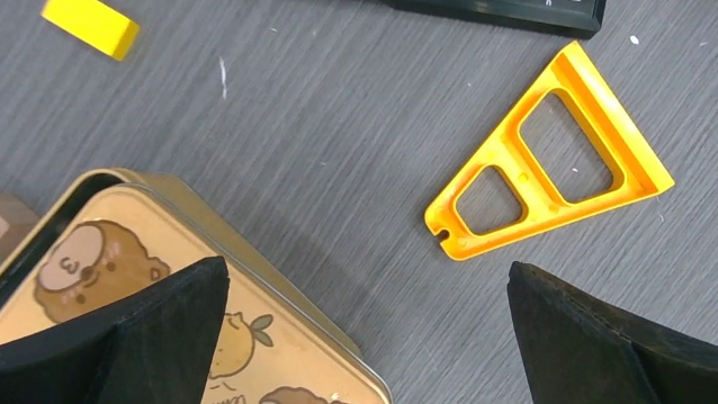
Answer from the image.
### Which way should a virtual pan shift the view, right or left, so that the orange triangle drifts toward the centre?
right

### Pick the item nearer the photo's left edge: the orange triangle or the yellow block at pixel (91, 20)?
the yellow block

